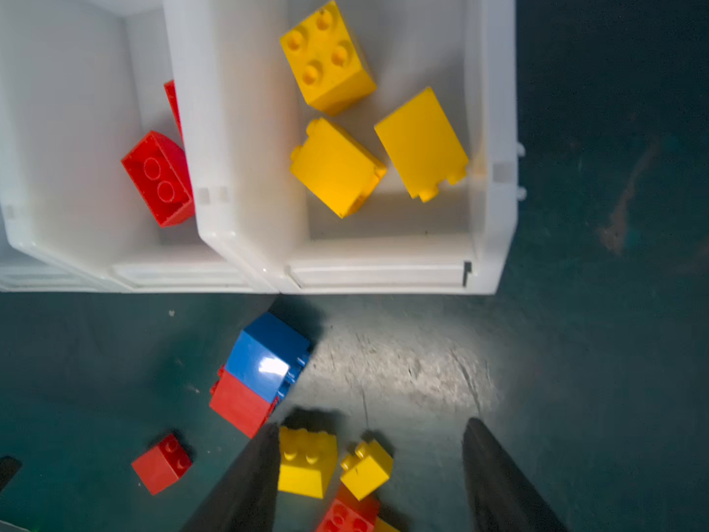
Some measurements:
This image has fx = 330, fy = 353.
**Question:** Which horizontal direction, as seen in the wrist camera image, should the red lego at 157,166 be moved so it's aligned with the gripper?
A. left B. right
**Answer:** B.

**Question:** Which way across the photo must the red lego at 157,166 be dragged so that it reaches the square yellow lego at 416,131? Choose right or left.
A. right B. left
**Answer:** A.

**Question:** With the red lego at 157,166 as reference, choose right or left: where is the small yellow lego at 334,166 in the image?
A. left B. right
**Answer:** B.

